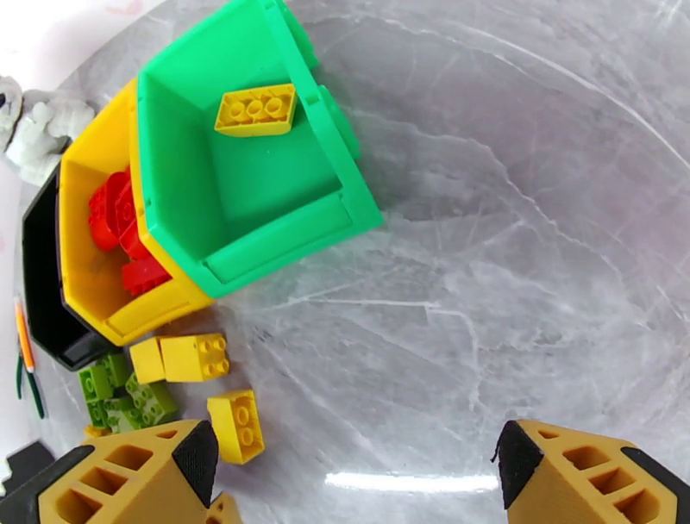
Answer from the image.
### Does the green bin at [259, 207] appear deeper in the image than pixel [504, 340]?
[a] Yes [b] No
[a]

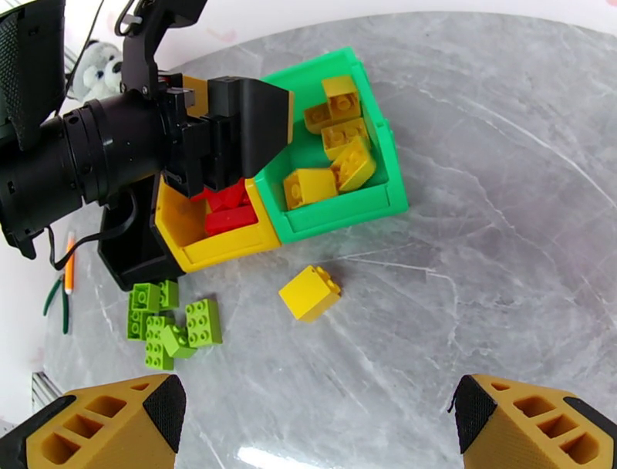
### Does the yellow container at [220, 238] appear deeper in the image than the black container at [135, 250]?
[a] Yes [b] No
[b]

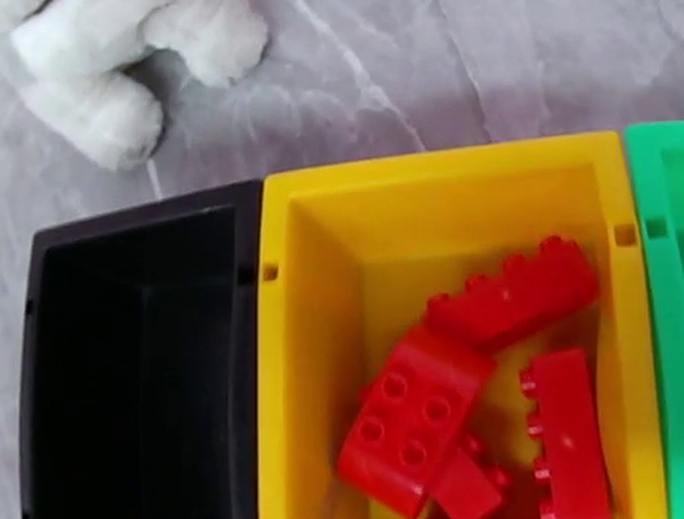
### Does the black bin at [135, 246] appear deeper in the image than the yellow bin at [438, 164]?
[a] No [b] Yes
[b]

